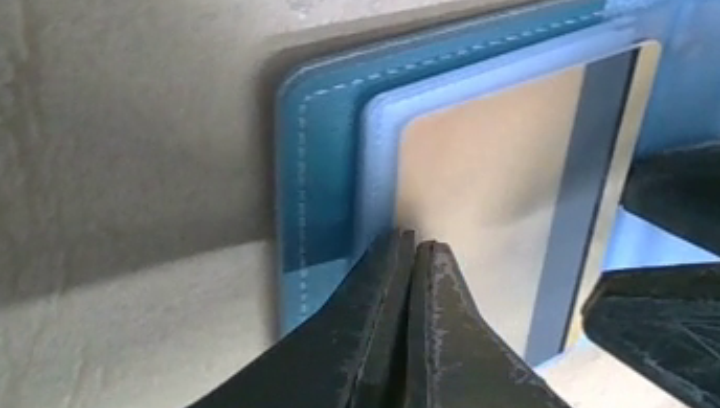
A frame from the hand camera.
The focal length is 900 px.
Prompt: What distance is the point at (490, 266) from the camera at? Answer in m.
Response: 0.175

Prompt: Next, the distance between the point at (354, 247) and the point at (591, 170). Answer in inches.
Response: 2.0

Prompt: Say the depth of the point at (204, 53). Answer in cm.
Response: 12.3

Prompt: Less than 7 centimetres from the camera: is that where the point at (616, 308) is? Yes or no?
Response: No.

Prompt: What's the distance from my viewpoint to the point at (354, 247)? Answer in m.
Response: 0.153

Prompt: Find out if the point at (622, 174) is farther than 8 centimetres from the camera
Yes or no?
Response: Yes.

